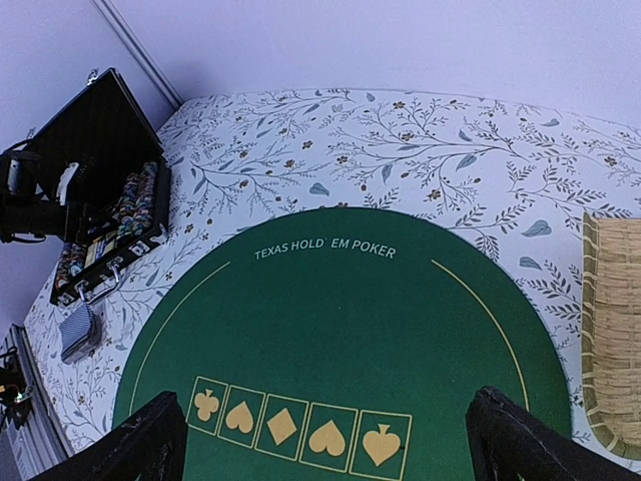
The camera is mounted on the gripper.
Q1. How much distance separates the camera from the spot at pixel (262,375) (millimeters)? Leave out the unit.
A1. 304

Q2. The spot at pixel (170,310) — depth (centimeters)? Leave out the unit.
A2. 39.7

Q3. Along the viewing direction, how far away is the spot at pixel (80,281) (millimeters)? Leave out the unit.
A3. 475

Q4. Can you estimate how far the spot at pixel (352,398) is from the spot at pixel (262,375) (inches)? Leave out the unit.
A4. 3.6

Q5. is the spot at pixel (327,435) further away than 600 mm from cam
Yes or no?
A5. no

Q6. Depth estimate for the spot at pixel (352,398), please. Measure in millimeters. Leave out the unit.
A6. 264

